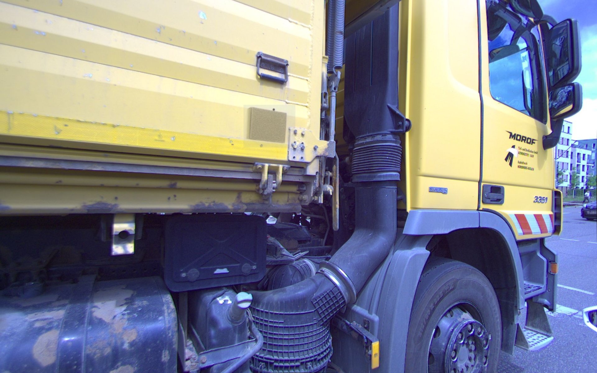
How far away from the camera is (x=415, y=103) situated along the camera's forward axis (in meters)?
1.49

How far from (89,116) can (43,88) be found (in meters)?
0.14

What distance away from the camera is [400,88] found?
1.53 metres

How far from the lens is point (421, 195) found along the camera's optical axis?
5.31ft

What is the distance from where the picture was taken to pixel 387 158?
1.57 meters

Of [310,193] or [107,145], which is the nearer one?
[107,145]

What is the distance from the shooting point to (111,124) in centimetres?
116

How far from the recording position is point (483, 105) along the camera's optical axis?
6.09ft

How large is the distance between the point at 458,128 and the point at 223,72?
119cm

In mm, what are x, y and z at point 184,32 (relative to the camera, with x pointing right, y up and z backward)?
(-382, 496, -1010)

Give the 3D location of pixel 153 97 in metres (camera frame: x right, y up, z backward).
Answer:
(-0.60, 0.36, -1.25)

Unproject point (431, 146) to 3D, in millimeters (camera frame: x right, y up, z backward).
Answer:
(617, 189, -1442)

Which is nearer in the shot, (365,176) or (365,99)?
(365,176)

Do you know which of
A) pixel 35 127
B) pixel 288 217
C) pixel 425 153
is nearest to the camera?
pixel 35 127

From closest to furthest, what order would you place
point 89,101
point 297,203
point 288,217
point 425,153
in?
point 89,101 → point 425,153 → point 297,203 → point 288,217

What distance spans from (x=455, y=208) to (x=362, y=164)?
0.58 meters

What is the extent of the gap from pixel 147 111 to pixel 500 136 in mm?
2065

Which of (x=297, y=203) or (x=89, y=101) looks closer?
(x=89, y=101)

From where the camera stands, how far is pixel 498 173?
2.00 metres

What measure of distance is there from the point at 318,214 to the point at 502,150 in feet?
4.50

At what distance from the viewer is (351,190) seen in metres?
1.78

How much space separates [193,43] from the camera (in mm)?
1002

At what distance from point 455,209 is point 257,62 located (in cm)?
133
